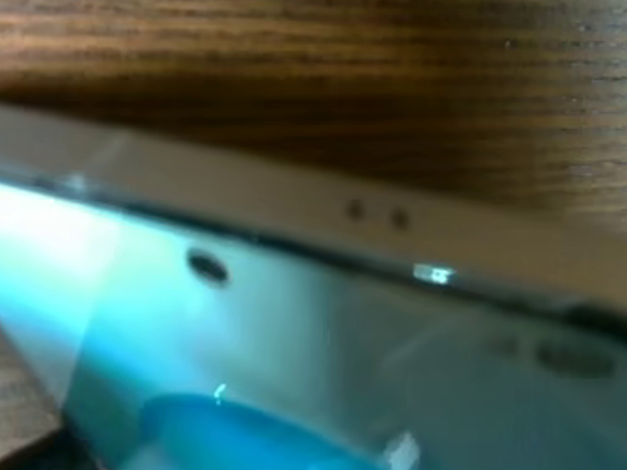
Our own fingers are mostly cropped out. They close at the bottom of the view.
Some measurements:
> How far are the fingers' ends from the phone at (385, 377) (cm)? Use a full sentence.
The phone at (385, 377) sits 3.2 cm from the gripper's fingertips.
